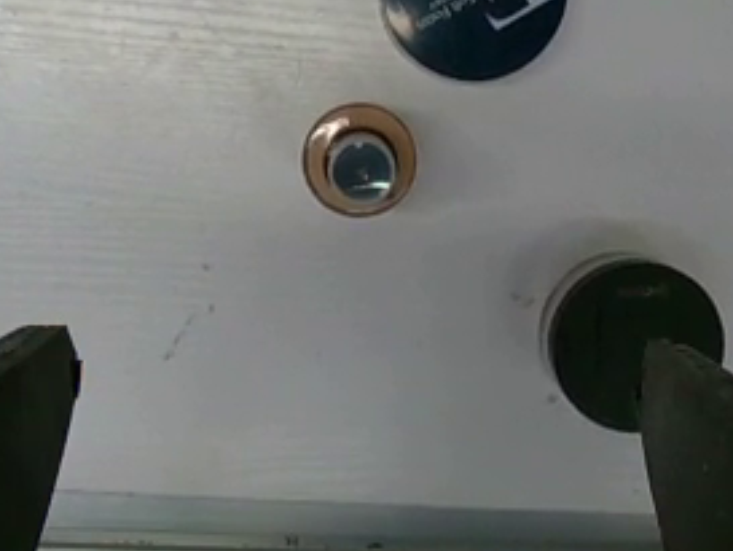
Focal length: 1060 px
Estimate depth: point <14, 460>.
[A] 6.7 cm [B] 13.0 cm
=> [B] 13.0 cm
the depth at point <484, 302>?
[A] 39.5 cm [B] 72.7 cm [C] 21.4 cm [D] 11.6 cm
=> [A] 39.5 cm
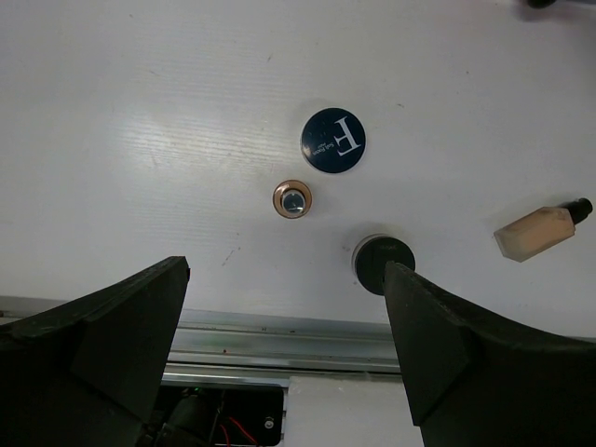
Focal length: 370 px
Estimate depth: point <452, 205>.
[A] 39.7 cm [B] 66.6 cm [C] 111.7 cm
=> [A] 39.7 cm
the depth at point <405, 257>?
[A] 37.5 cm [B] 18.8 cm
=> [A] 37.5 cm
